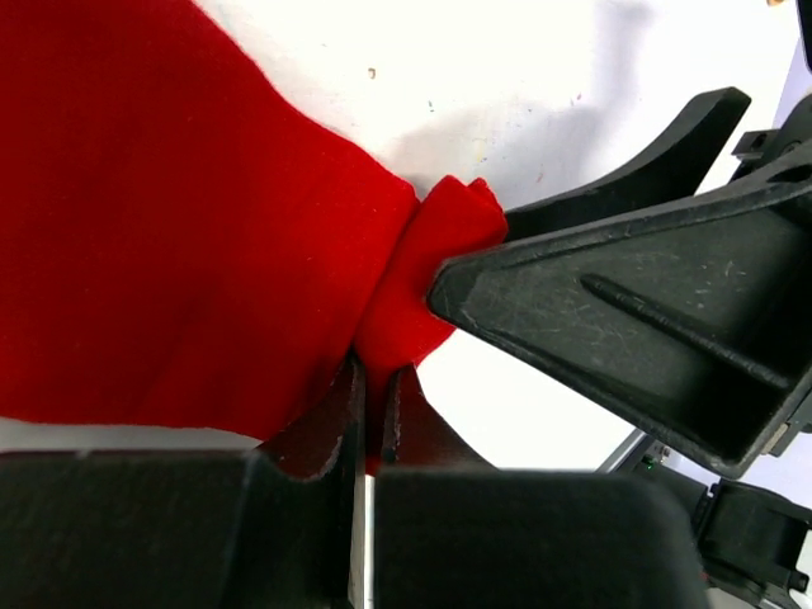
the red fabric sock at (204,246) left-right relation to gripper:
left
